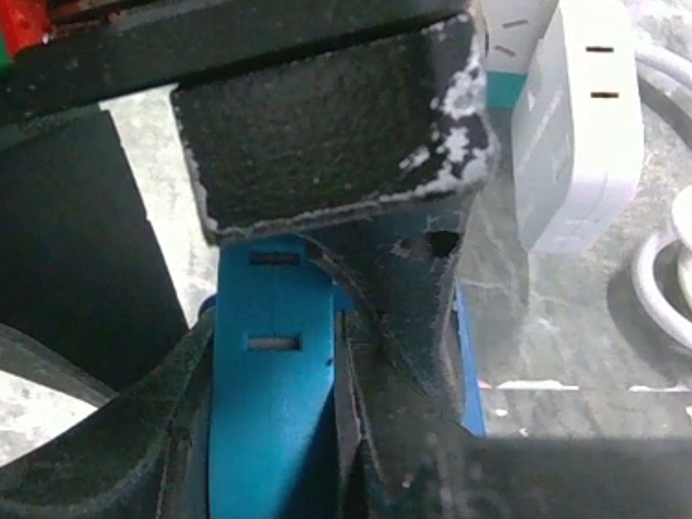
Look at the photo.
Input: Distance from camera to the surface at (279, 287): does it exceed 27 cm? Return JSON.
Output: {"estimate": false}
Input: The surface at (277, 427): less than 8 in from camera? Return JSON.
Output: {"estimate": true}
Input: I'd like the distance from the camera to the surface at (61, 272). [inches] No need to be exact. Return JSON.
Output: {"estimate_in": 5}
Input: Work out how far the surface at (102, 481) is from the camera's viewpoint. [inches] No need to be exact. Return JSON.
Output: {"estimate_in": 3}
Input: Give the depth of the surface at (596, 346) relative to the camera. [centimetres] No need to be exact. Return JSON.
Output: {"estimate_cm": 26}
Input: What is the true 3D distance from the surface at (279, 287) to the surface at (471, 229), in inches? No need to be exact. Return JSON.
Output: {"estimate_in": 7}
